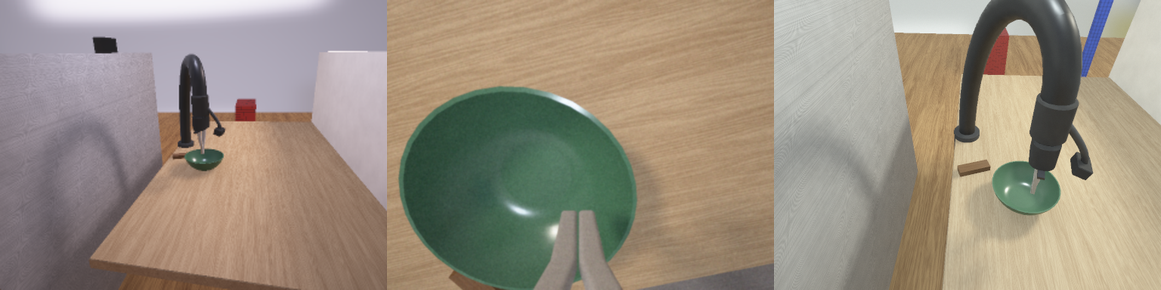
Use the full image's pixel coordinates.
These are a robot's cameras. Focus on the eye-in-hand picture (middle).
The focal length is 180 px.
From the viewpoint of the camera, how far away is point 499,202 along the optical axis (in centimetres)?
18.6

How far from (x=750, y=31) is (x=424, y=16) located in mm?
263

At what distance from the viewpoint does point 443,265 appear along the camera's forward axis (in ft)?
0.718

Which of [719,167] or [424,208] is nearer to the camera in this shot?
[424,208]

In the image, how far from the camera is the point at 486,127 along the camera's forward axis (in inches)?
5.90

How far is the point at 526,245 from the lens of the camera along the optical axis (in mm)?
180

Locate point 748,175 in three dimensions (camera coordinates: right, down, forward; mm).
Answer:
(175, 32, 189)

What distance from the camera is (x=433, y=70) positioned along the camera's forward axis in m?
0.155

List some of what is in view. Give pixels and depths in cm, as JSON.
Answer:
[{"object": "bowl", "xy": [513, 182], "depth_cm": 18.3}]

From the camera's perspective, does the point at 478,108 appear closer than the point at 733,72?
Yes

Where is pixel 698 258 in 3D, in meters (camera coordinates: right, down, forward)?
(0.144, 0.138, 0.222)

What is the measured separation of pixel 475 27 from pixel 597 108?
119mm

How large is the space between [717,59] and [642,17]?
7.3 cm

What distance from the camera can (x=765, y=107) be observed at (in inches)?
6.65

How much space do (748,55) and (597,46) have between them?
129 millimetres

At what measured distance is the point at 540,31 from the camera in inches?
5.81

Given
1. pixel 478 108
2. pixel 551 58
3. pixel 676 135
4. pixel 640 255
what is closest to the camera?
pixel 478 108

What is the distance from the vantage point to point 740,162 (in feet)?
0.606
